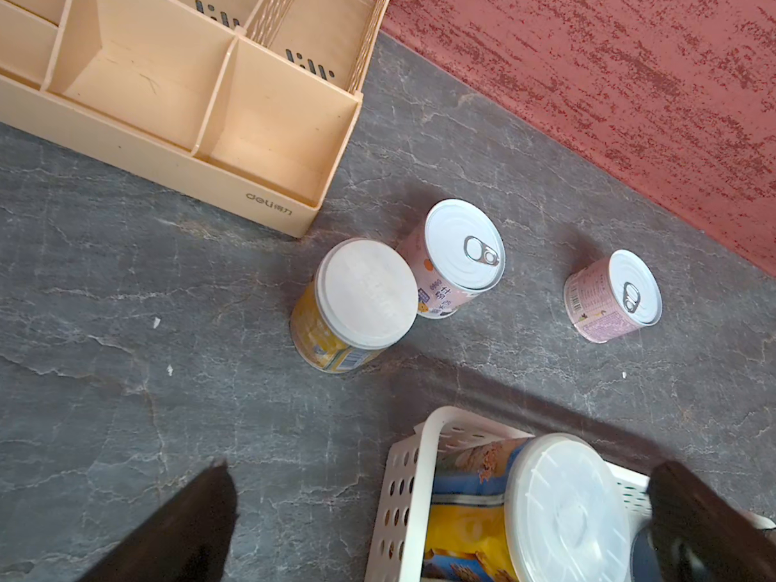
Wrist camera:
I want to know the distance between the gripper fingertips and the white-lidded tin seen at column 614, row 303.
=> 35.9 cm.
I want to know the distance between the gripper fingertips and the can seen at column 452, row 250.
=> 24.1 cm.
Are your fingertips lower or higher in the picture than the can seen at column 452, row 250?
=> Lower.
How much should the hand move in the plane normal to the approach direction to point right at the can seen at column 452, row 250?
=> Right 0.9 cm and down 6.8 cm.
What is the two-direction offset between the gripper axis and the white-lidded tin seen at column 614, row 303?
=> Right 16.7 cm and down 14.9 cm.
